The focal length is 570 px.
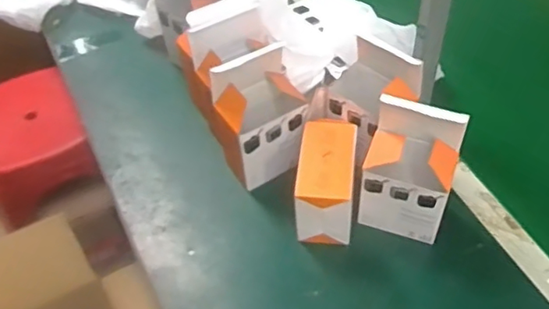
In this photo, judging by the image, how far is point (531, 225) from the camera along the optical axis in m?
1.087

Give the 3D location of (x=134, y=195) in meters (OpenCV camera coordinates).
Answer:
(-0.173, 0.052, 0.723)

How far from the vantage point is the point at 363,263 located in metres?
0.655

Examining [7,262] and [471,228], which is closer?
[471,228]

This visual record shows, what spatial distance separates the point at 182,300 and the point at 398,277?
245mm

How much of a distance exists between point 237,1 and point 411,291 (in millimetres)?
396

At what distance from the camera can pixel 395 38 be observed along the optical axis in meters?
0.726

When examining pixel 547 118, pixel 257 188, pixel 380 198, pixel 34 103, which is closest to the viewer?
pixel 380 198

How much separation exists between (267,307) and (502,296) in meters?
0.264

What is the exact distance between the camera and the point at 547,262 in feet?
2.084

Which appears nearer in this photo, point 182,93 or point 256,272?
point 256,272

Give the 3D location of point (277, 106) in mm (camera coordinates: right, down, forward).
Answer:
(4, -60, 719)

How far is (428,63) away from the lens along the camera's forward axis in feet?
2.251

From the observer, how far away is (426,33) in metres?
0.653

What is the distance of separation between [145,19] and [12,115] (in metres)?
0.483

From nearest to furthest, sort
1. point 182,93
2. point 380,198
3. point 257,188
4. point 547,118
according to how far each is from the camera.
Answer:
point 380,198 < point 257,188 < point 182,93 < point 547,118

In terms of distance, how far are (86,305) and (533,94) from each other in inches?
39.85

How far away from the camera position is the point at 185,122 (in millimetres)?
817

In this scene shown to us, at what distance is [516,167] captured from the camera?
1.082m

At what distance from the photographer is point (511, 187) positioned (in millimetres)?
1095

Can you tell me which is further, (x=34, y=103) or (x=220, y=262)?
(x=34, y=103)

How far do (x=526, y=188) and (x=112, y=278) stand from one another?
849mm

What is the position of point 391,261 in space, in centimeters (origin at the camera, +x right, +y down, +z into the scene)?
(13.7, 12.5, 65.3)
